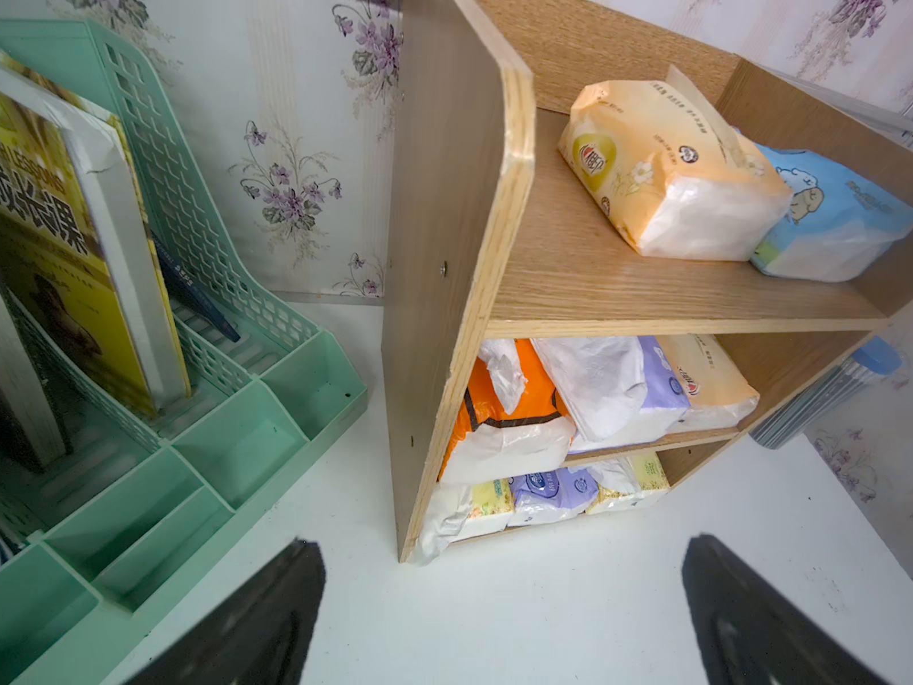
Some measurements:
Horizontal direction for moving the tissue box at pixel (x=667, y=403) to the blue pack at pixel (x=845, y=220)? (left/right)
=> right
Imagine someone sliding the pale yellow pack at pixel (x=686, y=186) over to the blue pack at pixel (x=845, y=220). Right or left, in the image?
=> right
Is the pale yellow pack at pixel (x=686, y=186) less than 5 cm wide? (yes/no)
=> No
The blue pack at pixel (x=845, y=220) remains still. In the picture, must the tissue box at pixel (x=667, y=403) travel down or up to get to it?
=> up
